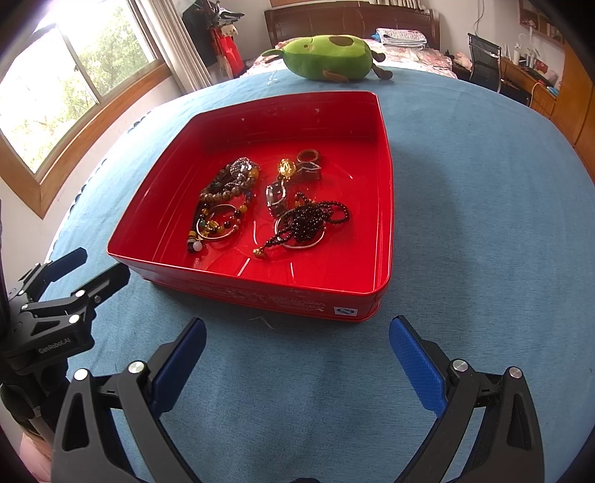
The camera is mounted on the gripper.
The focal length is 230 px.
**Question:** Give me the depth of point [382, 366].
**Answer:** Seen from the camera, point [382, 366] lies at a depth of 15 centimetres.

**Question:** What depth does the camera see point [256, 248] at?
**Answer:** The distance between the lens and point [256, 248] is 21 centimetres.

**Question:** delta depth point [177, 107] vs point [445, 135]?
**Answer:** From the viewpoint, point [177, 107] is farther than point [445, 135] by approximately 27 centimetres.

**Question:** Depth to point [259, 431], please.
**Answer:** From where the picture was taken, point [259, 431] is about 14 centimetres away.

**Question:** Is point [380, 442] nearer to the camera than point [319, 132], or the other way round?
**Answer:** Looking at point [319, 132] and point [380, 442], the camera sits closer to point [380, 442].

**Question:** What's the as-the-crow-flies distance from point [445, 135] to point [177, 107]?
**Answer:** A string stretched from point [445, 135] to point [177, 107] would measure 67 centimetres.

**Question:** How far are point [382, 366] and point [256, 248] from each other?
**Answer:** Point [382, 366] and point [256, 248] are 15 centimetres apart.

